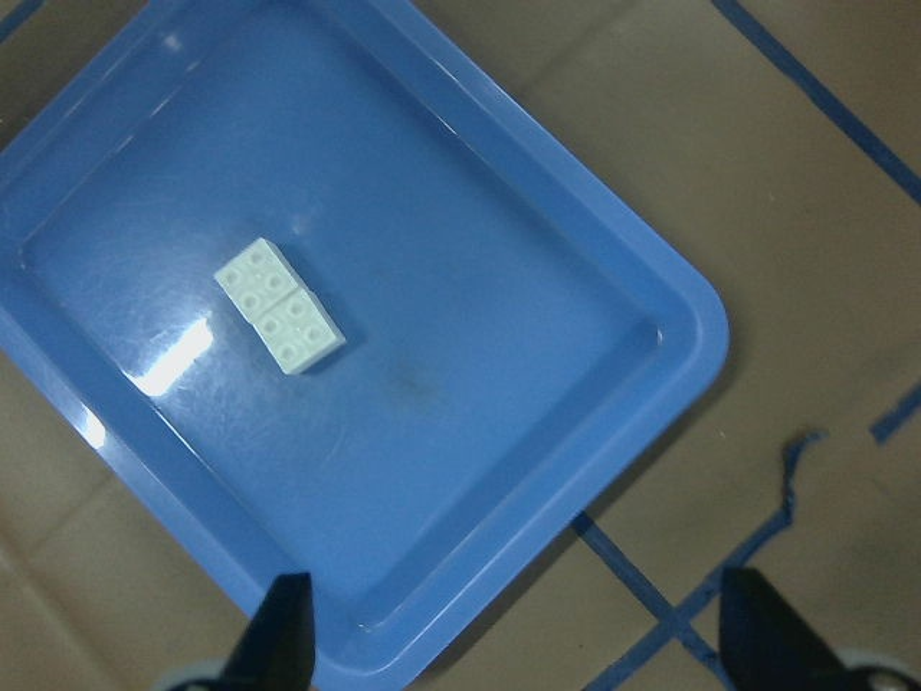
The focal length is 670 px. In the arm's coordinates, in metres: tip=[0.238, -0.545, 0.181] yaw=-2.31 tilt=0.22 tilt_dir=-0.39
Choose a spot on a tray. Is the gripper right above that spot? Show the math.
Tray: pixel (528, 331)
Going straight down, the gripper lands at: (517, 504)
Error right in the image ≈ 0.008 m
Error up in the image ≈ 0.086 m
Image right, in the arm's axes = (cos(yaw), sin(yaw)) = (cos(-2.31), sin(-2.31)) = (-0.674, -0.739)
Image up, in the arm's axes = (-sin(yaw), cos(yaw)) = (0.739, -0.674)
Move = error right × image right + error up × image up = 0.008 × (-0.674, -0.739) + 0.086 × (0.739, -0.674) = (0.058, -0.064) m
New position = tip + move = (0.238, -0.545) + (0.058, -0.064) = (0.296, -0.609) m
Length of the move = √(0.058² + (-0.064)²) = 0.086 m
Lined up (within 0.02 m)? 0.086 ≥ 0.02, so no
